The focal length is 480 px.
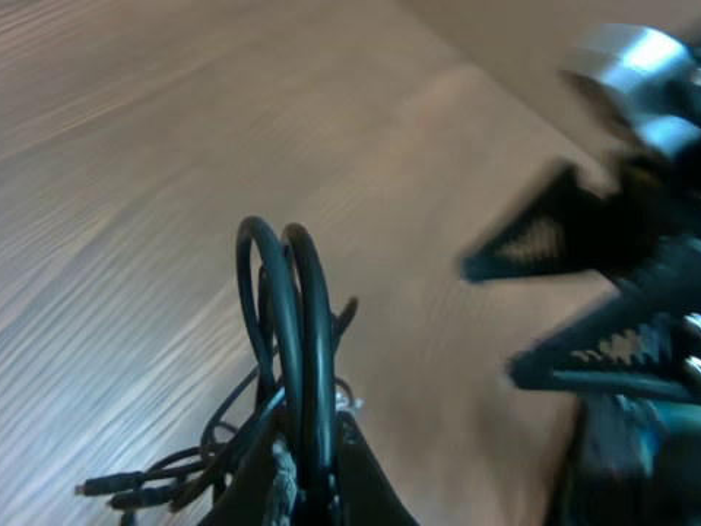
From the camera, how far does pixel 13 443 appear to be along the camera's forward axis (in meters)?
0.308

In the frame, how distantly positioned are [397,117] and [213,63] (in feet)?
0.813

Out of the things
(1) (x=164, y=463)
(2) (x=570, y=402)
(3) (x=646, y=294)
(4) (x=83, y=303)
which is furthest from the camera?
(2) (x=570, y=402)

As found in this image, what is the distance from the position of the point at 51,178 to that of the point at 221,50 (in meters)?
0.271

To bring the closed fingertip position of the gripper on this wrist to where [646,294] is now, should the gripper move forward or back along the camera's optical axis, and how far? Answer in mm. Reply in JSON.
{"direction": "forward", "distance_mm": 75}

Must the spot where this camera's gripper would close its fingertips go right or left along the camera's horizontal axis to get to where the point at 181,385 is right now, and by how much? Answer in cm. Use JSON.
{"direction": "left", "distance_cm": 12.9}

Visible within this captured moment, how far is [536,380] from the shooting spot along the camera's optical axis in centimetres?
19.1

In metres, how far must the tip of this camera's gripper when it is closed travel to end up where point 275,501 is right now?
0.037

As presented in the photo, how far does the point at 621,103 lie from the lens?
7.12 inches

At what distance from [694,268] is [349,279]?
13.55 inches

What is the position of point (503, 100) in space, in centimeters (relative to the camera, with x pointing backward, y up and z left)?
(-77.7, 26.2, -24.4)

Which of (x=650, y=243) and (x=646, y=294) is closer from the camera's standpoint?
(x=646, y=294)

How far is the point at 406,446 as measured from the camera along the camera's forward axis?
0.429 m

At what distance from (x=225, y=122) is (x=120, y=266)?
21.1 centimetres

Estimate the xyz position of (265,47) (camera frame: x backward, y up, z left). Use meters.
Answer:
(-0.607, 0.279, 0.111)

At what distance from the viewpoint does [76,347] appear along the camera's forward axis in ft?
1.156

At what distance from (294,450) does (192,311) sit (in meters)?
0.354

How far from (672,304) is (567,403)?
408mm

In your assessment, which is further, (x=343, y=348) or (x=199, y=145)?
(x=199, y=145)

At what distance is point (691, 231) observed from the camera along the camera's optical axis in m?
0.178

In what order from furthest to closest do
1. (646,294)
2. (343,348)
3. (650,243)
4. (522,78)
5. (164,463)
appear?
(522,78)
(343,348)
(164,463)
(650,243)
(646,294)

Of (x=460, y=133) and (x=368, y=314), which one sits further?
(x=460, y=133)

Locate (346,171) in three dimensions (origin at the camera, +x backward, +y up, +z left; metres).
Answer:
(-0.560, 0.107, 0.005)

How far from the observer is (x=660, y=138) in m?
0.183

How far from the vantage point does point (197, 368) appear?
38.4cm

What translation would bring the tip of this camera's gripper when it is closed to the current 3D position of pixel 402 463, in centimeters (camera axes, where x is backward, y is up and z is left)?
(-32.4, -14.2, -5.2)

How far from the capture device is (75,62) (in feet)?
1.562
